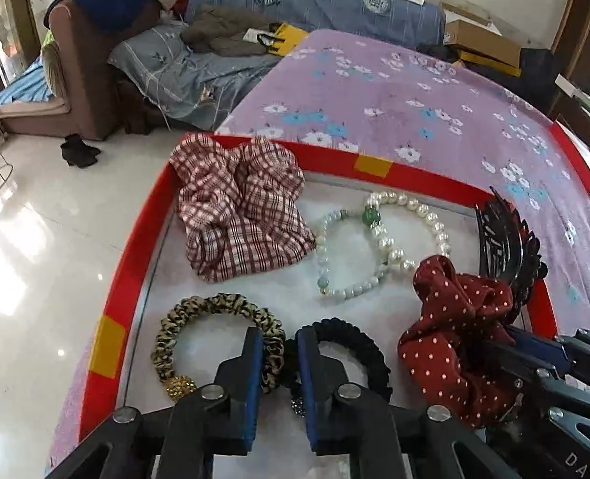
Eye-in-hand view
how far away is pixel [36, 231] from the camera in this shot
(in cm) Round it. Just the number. 103
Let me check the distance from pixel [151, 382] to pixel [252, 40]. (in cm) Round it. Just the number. 154
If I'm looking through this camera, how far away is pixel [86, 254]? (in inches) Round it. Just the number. 39
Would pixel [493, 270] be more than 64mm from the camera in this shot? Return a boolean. true
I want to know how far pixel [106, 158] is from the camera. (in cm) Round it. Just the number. 132
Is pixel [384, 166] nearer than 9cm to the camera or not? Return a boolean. false
